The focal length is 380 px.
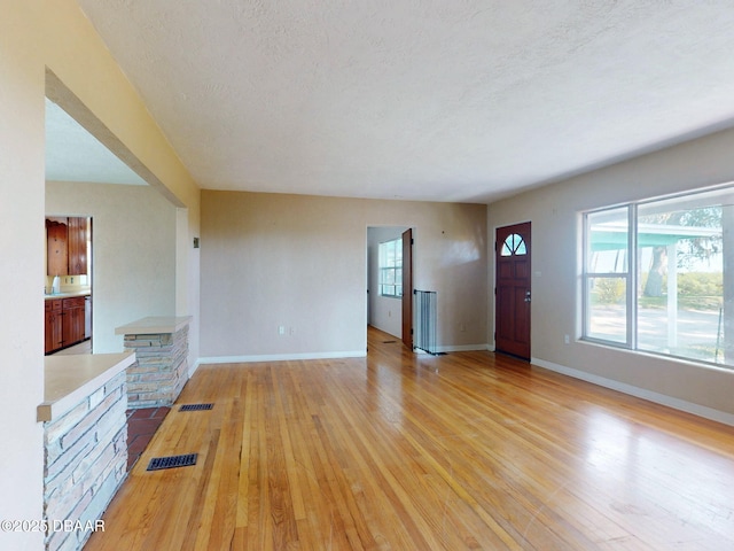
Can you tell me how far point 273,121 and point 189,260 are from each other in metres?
2.34

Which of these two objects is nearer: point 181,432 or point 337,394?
point 181,432

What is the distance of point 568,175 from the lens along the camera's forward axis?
4.67 metres

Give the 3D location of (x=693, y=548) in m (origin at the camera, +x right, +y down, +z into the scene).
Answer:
(1.51, 1.26, 1.75)

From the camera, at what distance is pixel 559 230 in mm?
5062

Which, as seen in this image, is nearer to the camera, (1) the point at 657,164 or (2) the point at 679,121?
(2) the point at 679,121

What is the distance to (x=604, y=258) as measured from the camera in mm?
4520

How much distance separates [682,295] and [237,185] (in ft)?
17.3

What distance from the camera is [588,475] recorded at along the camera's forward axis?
93.8 inches

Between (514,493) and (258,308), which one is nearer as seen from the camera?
(514,493)

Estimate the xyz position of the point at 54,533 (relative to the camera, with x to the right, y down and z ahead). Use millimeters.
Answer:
(-1236, 1019, 1490)

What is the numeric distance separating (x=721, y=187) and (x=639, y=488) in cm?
276

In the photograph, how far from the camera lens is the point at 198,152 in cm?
374

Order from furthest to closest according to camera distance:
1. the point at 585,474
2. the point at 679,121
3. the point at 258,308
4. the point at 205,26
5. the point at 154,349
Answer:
the point at 258,308 > the point at 154,349 > the point at 679,121 > the point at 585,474 > the point at 205,26

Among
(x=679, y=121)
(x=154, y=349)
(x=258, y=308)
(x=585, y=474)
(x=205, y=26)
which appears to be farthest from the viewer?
(x=258, y=308)

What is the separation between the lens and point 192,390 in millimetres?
4113

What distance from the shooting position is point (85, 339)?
277 inches

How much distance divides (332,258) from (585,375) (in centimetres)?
377

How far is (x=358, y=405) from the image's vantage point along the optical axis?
145 inches

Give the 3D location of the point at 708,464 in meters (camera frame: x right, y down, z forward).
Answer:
(2.29, 1.27, 2.53)

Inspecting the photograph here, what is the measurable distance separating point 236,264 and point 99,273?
170 cm

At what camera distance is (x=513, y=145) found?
3.57 meters

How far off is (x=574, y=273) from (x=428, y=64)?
370cm
